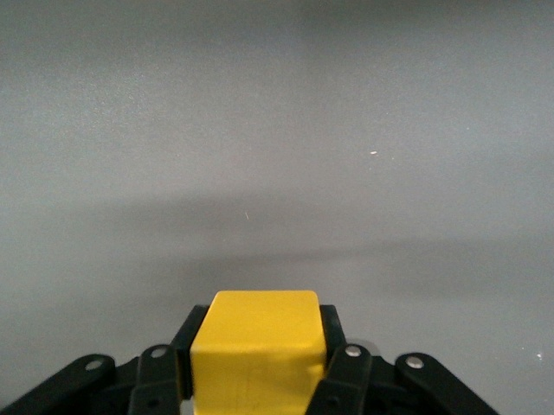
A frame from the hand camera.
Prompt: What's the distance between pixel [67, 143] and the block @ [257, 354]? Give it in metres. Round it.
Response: It's about 0.29 metres.

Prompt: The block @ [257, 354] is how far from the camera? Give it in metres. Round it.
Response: The depth is 0.11 metres.

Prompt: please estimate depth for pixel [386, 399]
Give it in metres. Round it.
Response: It's about 0.10 metres away.

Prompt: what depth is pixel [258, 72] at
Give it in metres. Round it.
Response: Approximately 0.28 metres.

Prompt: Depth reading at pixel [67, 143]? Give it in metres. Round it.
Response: Estimated at 0.31 metres.

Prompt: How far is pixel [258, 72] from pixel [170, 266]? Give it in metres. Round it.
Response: My estimate is 0.20 metres.

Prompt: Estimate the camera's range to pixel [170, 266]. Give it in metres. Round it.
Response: Maybe 0.33 metres.

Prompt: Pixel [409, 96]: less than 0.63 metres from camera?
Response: Yes.

